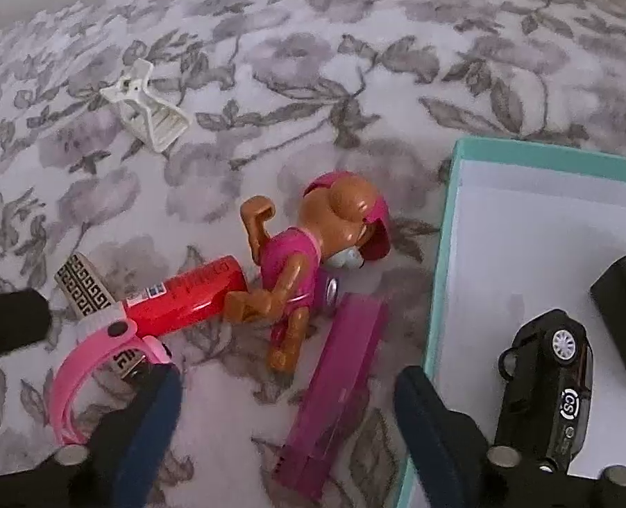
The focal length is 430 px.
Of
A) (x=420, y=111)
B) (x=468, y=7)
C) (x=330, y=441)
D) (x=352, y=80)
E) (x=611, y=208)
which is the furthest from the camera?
(x=468, y=7)

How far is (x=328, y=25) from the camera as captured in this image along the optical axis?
0.282m

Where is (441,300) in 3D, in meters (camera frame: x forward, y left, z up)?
(0.145, -0.045, -0.016)

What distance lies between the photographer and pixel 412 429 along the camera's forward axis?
96 millimetres

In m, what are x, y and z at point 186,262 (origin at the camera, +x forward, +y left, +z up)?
(0.202, 0.061, -0.004)

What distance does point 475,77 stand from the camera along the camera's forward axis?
220mm

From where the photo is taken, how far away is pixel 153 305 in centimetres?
15.8

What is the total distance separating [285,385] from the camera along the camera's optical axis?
0.537 ft

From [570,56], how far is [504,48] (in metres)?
0.048

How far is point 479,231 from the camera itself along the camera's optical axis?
0.580ft

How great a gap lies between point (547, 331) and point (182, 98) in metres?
0.257

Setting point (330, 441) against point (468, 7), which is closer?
point (330, 441)

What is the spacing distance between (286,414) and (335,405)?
21 mm

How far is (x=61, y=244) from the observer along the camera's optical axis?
0.742ft

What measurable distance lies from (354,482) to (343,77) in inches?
8.59

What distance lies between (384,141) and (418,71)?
0.202ft

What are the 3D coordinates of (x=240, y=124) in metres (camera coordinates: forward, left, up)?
(0.244, 0.042, 0.077)

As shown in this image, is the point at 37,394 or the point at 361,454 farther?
the point at 37,394

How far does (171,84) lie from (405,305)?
23.0 centimetres

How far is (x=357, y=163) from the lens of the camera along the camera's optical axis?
0.210 m

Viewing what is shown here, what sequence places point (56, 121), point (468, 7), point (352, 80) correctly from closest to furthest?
1. point (352, 80)
2. point (468, 7)
3. point (56, 121)

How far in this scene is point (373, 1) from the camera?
29.1 cm

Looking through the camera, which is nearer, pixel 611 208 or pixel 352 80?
pixel 611 208
